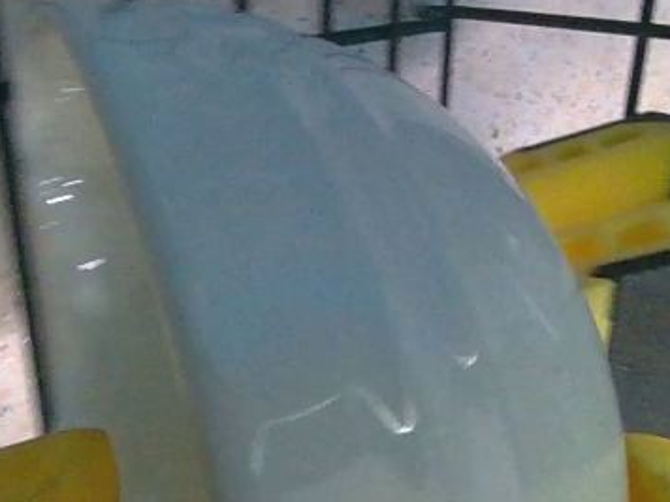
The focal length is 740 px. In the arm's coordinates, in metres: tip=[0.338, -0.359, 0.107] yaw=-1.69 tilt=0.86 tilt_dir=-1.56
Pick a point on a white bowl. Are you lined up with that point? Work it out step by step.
White bowl: pixel (317, 318)
Where the gripper would land if lowered vertically: (10, 259)
Gap right in the image ≈ -0.016 m (measured parallel to the ground, though from here the point appears right of the landing spot)
Gap up in the image ≈ 0.034 m (measured parallel to the ground, though from here the point appears below the landing spot)
Image right, in the arm's axes = (cos(yaw), sin(yaw)) = (cos(-1.69), sin(-1.69)) = (-0.119, -0.993)
Image up, in the arm's axes = (-sin(yaw), cos(yaw)) = (0.993, -0.119)
Move = gap right * image right + gap up * image up = -0.016 * (-0.119, -0.993) + 0.034 * (0.993, -0.119) = (0.036, 0.012) m
Goal = tip + move = (0.338, -0.359) + (0.036, 0.012) = (0.374, -0.347) m
Length of the move = sqrt(0.036^2 + 0.012^2) = 0.038 m
Lined up (within 0.02 m)? 0.038 >= 0.02, so no
